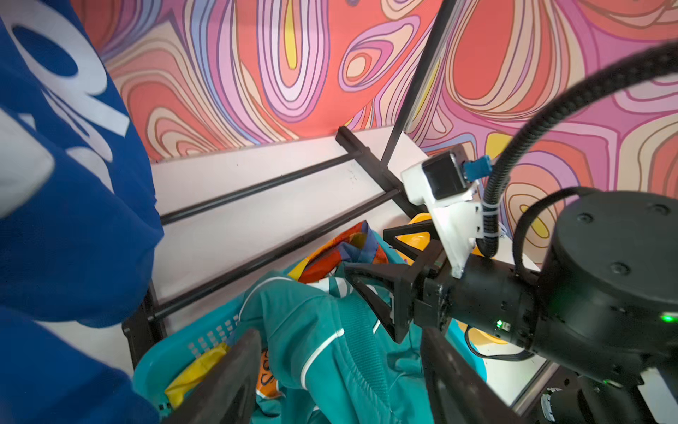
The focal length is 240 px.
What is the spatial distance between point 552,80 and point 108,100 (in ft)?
2.612

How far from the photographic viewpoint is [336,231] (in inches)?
20.80

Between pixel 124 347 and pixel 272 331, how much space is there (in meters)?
0.265

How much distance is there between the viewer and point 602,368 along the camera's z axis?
0.482 feet

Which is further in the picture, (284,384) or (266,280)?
(266,280)

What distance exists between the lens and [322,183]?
614 mm

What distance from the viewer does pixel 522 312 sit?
17.0cm

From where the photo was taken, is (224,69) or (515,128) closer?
(224,69)

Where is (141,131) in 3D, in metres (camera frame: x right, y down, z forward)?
(-0.439, -0.159, 0.521)

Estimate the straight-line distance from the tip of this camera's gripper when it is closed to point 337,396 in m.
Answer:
0.143

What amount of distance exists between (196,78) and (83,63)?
0.303 meters

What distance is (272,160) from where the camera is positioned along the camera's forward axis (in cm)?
63.1

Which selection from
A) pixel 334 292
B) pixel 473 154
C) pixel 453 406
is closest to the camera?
pixel 453 406

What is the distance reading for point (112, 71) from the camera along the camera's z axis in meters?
0.437

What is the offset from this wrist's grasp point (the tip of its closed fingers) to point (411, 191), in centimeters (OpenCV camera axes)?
(6.0, -6.4, 10.3)

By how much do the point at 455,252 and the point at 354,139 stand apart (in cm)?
56.9

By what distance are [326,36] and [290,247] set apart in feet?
1.615

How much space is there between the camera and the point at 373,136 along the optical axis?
0.812m

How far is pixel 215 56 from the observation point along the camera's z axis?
1.656 ft

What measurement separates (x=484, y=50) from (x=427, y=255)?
2.253 ft

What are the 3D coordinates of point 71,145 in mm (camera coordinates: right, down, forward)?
(-235, -52, 207)

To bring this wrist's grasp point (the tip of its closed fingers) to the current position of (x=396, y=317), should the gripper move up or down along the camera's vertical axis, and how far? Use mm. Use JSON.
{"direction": "down", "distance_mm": 36}

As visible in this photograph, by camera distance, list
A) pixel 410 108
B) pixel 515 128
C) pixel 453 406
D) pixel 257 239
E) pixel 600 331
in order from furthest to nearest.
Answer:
pixel 515 128
pixel 410 108
pixel 257 239
pixel 600 331
pixel 453 406

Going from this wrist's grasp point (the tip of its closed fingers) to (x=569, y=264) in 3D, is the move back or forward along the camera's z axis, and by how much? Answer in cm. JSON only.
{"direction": "forward", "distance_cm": 2.8}

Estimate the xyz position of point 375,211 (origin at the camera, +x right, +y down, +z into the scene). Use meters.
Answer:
(0.088, 0.005, 0.593)

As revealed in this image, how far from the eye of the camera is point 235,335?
0.292 m
